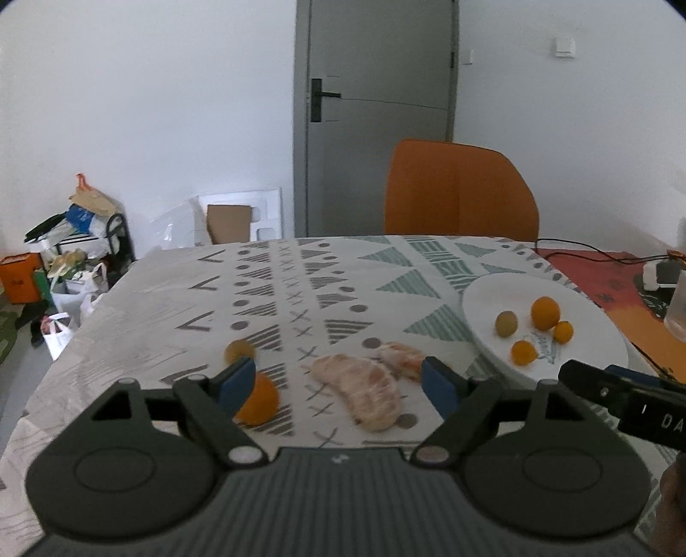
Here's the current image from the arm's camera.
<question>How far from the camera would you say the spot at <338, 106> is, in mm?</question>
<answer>Seen from the camera, the spot at <338, 106> lies at a depth of 1457 millimeters.</answer>
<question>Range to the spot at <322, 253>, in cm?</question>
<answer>The spot at <322, 253> has a depth from the camera of 48.0 centimeters.</answer>
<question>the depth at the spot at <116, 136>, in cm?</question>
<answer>The estimated depth of the spot at <116, 136> from the camera is 128.8 centimeters.</answer>
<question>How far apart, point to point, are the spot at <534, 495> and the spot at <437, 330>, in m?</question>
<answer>The segment joining the spot at <534, 495> and the spot at <437, 330> has a length of 0.292 meters.</answer>
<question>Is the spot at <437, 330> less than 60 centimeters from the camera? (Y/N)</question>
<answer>Y</answer>
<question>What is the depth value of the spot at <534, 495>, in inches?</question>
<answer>The camera is separated from the spot at <534, 495> by 1.6 inches.</answer>
